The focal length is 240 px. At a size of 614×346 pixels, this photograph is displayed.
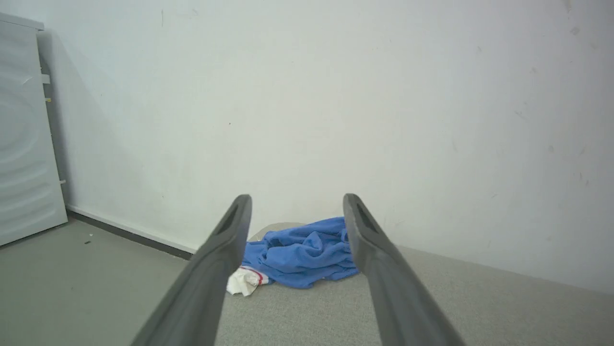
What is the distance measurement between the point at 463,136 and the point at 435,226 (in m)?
0.24

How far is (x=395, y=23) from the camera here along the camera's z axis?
1.823 ft

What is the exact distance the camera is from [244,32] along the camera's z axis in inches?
26.71

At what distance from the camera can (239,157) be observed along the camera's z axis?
785 mm

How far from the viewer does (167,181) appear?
91.8cm

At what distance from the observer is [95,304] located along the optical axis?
751mm

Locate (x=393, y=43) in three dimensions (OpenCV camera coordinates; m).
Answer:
(0.208, -0.297, 0.567)

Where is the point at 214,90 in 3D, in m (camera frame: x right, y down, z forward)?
(-0.296, -0.246, 0.756)

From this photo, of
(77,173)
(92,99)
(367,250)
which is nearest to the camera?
(367,250)

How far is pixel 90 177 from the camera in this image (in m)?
1.08

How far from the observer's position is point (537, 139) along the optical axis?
0.52m

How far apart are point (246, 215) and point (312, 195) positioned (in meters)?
0.64

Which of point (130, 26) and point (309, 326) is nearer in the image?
point (309, 326)

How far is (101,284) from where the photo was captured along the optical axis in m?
0.84

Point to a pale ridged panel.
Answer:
(24,134)

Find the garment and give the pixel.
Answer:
(300, 252)

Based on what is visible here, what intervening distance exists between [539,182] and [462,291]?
1.219 feet

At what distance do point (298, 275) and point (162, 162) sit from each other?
2.575 ft

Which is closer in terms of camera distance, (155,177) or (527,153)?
(527,153)
